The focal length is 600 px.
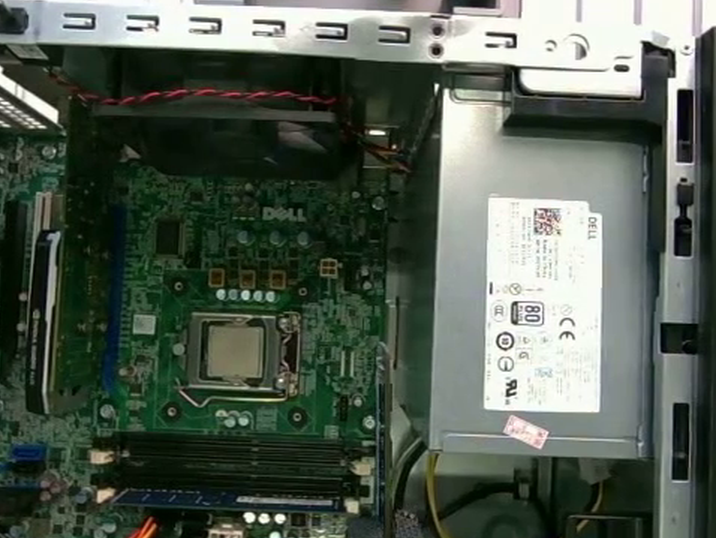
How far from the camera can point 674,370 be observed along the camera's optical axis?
0.682 ft

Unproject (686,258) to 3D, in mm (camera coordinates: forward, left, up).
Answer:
(211, -116, 4)

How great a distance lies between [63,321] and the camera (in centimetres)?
28.7

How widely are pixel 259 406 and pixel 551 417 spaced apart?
18.9cm

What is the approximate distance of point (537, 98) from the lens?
0.215 m

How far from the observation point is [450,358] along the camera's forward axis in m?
0.216

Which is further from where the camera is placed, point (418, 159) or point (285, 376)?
point (285, 376)

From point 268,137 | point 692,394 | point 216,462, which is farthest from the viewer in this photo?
point 216,462

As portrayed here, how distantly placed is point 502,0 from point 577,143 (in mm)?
166

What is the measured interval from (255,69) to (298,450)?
0.217m

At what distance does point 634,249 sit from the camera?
22.1cm

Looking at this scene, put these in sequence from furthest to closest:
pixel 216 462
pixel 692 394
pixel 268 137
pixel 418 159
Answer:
pixel 216 462, pixel 418 159, pixel 268 137, pixel 692 394

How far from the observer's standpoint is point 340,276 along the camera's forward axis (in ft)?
1.178

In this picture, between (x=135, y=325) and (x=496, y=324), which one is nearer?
(x=496, y=324)

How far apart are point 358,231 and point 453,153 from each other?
0.473 feet

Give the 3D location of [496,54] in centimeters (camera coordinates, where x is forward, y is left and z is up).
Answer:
(21.3, -4.9, 7.5)

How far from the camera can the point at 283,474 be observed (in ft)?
1.118

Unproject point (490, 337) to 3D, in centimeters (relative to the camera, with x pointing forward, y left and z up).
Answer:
(21.7, -4.8, -2.5)

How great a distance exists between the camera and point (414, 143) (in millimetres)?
308

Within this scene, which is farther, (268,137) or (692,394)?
(268,137)

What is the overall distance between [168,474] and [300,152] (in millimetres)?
204

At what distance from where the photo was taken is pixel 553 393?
0.706 ft

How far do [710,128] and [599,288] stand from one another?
68 mm
